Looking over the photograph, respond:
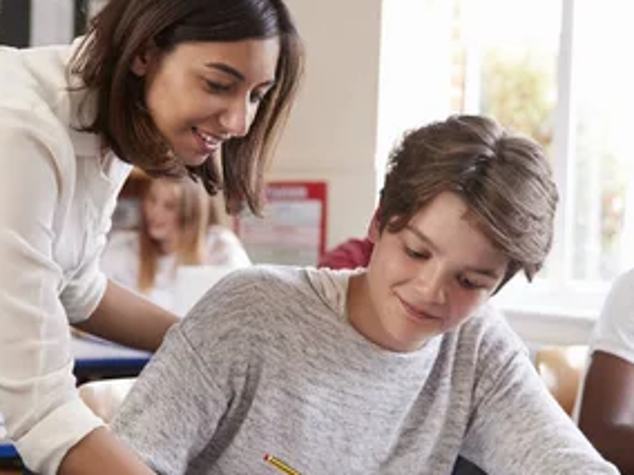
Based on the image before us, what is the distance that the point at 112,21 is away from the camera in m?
1.50

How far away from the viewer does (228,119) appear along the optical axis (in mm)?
1520

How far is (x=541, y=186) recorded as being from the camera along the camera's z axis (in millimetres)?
1730

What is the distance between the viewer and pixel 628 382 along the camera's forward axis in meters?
2.64

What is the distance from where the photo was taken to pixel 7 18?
5.60 m

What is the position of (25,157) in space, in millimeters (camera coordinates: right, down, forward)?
(-274, -76, 1405)

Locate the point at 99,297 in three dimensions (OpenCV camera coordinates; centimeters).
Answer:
(-28, 8, 189)

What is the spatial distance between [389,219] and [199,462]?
0.36 meters

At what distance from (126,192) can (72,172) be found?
13.7 ft

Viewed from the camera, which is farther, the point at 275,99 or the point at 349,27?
the point at 349,27

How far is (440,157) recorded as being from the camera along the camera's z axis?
173 cm

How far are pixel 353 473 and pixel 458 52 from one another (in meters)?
3.58

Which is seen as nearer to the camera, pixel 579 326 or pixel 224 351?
pixel 224 351

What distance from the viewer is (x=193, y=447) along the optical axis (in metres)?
1.68

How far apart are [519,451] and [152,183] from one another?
10.3 ft

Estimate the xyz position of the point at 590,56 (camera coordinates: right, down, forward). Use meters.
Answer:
(0.85, -0.56, 4.69)

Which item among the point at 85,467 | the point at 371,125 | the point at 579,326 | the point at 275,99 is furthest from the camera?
the point at 371,125

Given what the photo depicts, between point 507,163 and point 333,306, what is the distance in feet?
0.91

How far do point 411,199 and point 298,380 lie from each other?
25 centimetres

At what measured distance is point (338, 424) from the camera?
1764mm

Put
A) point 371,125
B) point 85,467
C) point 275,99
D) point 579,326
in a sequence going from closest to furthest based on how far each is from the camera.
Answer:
point 85,467 → point 275,99 → point 579,326 → point 371,125

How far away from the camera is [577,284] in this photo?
473cm
